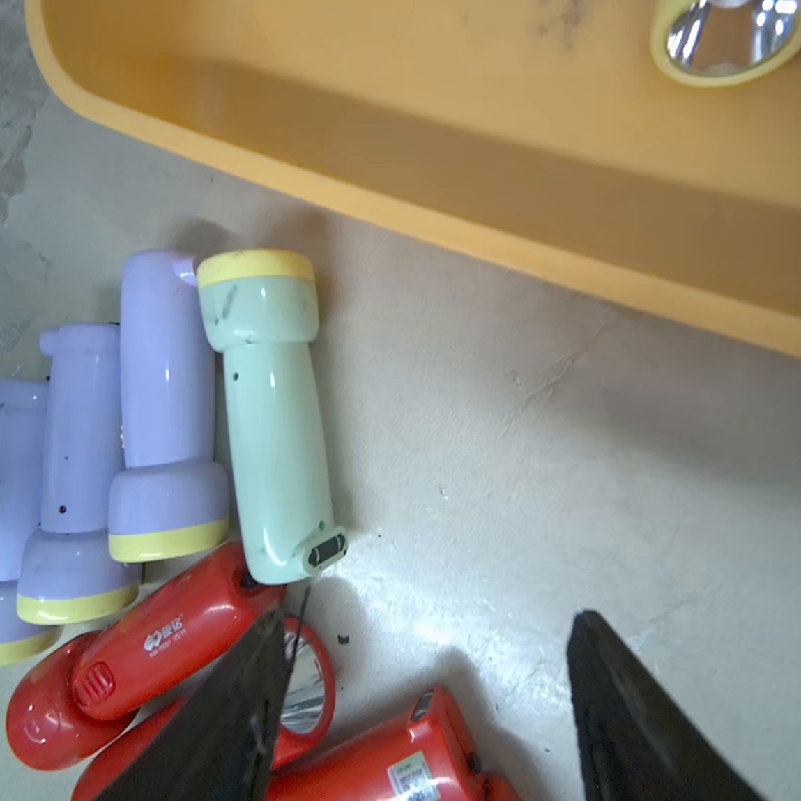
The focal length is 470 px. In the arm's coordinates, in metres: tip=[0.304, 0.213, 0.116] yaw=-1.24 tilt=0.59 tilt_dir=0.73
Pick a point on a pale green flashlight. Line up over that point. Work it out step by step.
Pale green flashlight: pixel (271, 412)
Where the gripper would land: (494, 531)
Offset right in the picture ~ -0.084 m
Offset up in the picture ~ 0.045 m
Picture right, in the arm's axes = (cos(yaw), sin(yaw)) = (cos(-1.24), sin(-1.24)) = (0.325, -0.946)
Picture up, in the arm's axes = (-sin(yaw), cos(yaw)) = (0.946, 0.325)
Move = offset right * picture right + offset up * picture up = -0.084 * (0.325, -0.946) + 0.045 * (0.946, 0.325) = (0.015, 0.094) m
Goal = tip + move = (0.304, 0.213) + (0.015, 0.094) = (0.319, 0.307) m
Distance to move = sqrt(0.015**2 + 0.094**2) = 0.095 m
Lined up before moving (within 0.02 m)? 0.095 >= 0.02, so no
